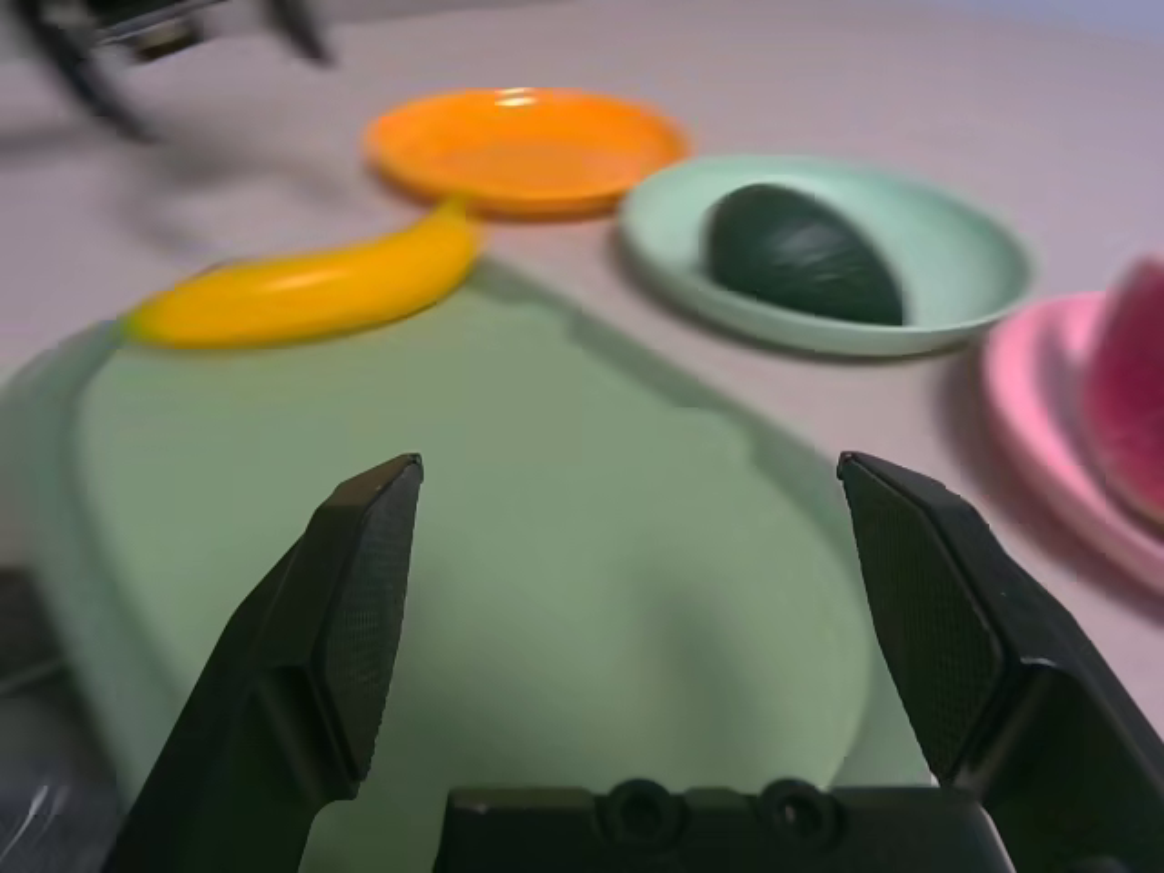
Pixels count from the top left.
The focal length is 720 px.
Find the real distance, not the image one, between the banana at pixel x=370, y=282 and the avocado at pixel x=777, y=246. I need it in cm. I'd say 16.5 centimeters.
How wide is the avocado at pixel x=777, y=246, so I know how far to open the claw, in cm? 4.6 centimeters wide.
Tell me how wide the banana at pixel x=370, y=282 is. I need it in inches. Just about 1.3 inches.
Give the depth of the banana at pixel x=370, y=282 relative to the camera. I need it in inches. I'd say 11.4 inches.
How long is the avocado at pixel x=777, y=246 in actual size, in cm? Around 7.8 centimeters, longest side.
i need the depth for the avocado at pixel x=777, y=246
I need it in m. It's roughly 0.287 meters from the lens.
